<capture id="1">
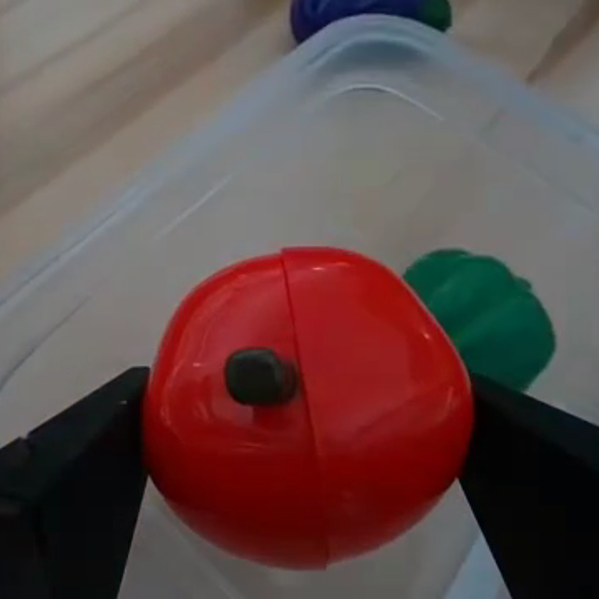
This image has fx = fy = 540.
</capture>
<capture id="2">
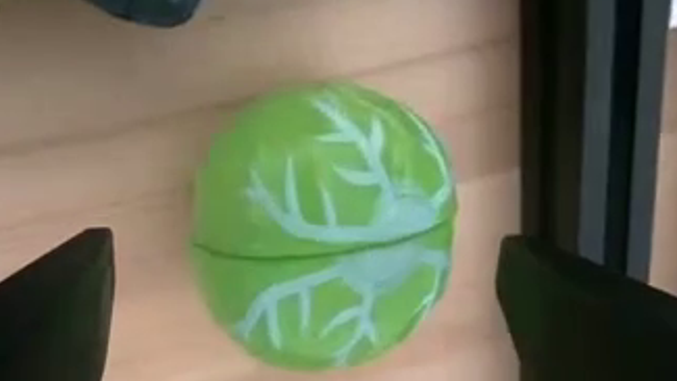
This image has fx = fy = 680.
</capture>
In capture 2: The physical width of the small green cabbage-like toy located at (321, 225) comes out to 1.8 in.
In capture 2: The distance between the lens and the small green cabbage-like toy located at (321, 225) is 4.3 in.
